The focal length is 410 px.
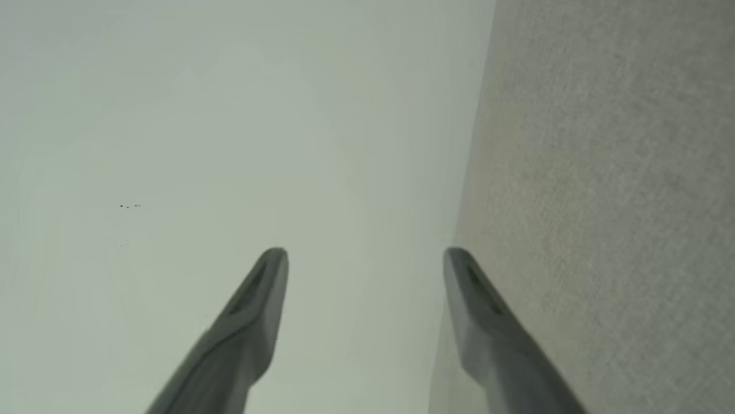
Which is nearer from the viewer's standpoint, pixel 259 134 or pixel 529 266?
pixel 529 266

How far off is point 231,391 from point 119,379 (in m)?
1.019

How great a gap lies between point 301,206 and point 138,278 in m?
0.348

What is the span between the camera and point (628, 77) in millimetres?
175

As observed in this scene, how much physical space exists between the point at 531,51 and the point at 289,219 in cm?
48.7

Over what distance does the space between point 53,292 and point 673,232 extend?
0.935m

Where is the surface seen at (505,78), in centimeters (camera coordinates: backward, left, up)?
(-31.8, -10.6, 9.9)

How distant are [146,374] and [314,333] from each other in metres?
0.400

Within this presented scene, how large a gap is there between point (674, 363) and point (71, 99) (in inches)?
27.85

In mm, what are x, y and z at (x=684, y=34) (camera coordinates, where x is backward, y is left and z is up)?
(-147, -115, 63)

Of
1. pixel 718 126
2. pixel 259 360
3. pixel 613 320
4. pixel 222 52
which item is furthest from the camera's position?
pixel 222 52

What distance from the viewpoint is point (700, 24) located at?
14.1cm

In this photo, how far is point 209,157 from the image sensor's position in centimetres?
61.6

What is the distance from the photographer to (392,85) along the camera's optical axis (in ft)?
1.879

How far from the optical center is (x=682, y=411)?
0.145 metres

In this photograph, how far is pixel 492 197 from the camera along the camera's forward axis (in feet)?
1.101

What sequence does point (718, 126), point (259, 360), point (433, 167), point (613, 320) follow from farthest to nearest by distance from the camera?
point (433, 167) → point (613, 320) → point (718, 126) → point (259, 360)

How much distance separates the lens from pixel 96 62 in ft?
1.771

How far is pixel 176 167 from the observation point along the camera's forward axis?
0.622 m

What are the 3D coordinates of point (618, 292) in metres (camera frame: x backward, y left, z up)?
(-0.179, -0.114, -0.038)

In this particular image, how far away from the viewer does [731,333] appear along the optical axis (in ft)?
0.419

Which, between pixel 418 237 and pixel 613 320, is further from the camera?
pixel 418 237

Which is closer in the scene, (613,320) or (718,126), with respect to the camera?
(718,126)
